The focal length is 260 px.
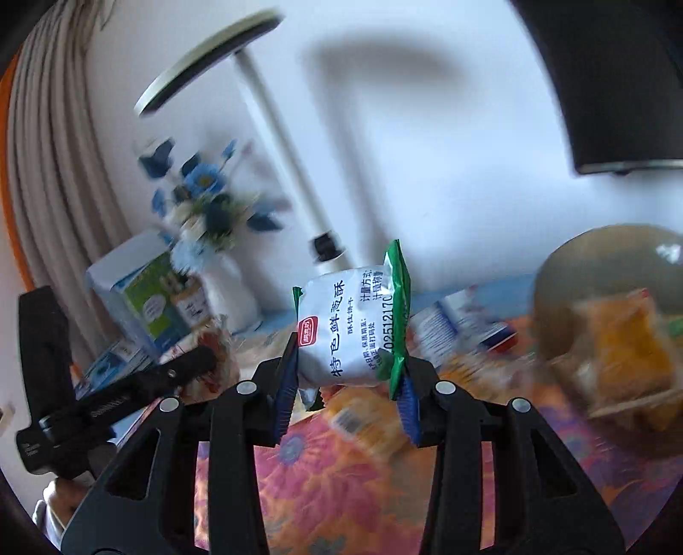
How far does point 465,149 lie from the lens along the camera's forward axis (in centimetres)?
26.3

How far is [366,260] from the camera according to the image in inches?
15.58

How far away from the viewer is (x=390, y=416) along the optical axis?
18.3 centimetres

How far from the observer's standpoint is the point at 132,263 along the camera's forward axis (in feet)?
1.503

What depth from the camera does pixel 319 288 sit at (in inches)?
4.71

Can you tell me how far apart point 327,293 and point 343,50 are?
1.062 ft

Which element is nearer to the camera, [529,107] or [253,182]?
[529,107]

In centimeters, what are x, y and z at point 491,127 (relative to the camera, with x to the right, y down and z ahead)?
(17.6, -17.5, 23.5)

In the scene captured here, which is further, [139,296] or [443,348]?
[139,296]

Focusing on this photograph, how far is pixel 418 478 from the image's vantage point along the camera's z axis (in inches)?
5.92

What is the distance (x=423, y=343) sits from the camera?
239 millimetres

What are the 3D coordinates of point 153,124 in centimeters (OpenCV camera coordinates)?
(-42.4, -34.5, 40.6)

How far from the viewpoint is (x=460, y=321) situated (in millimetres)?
220

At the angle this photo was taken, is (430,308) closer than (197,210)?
Yes

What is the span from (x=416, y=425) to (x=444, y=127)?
0.310 meters

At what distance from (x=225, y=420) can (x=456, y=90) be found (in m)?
0.350

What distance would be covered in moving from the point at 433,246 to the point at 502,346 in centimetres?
18.2

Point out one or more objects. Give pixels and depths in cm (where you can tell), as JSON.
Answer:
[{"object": "white-and-green snack pack", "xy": [345, 328], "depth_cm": 10.4}, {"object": "desk", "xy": [341, 490], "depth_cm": 16.1}, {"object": "brown basket", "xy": [605, 265]}]
